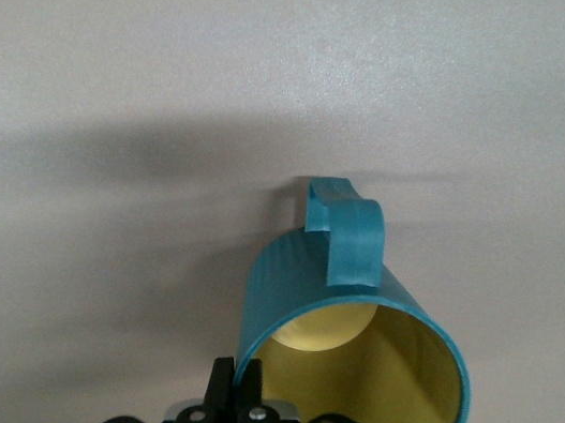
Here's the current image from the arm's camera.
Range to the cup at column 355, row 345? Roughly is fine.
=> The cup at column 355, row 345 sits about 0.22 m away.
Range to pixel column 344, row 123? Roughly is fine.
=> Pixel column 344, row 123 sits about 0.20 m away.
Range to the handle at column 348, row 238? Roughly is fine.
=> The handle at column 348, row 238 sits about 0.13 m away.
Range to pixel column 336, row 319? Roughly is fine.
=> Pixel column 336, row 319 sits about 0.22 m away.
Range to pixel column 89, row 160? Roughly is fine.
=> Pixel column 89, row 160 sits about 0.20 m away.
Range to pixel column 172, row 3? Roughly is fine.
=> Pixel column 172, row 3 sits about 0.18 m away.
